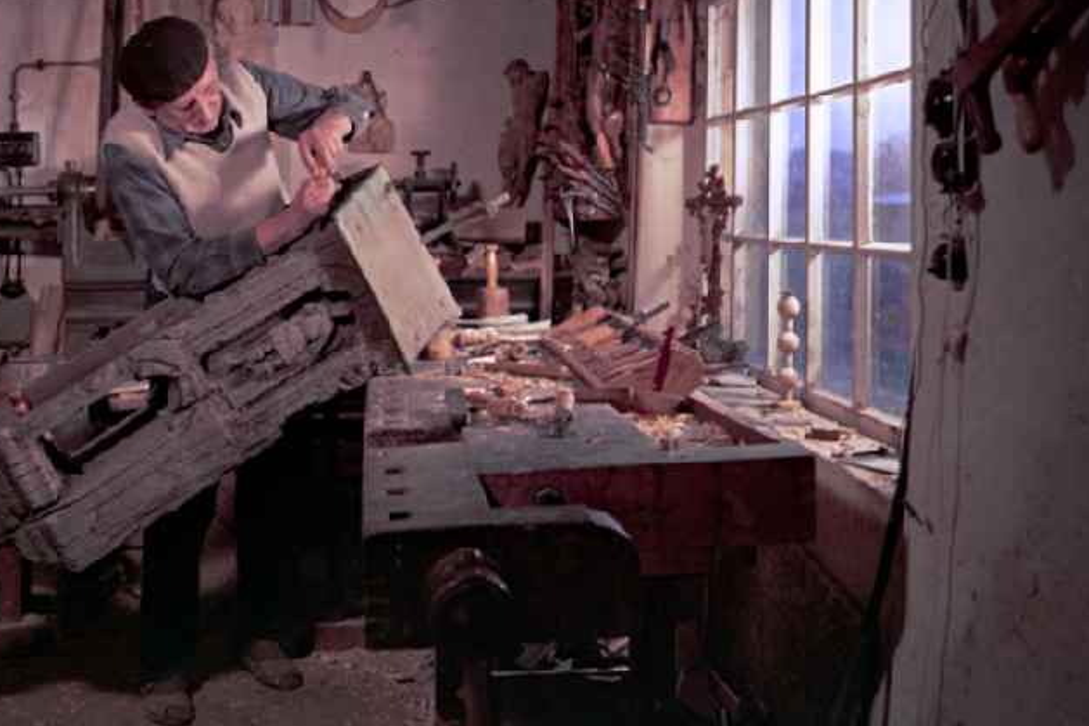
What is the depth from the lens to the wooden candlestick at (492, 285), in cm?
610.2
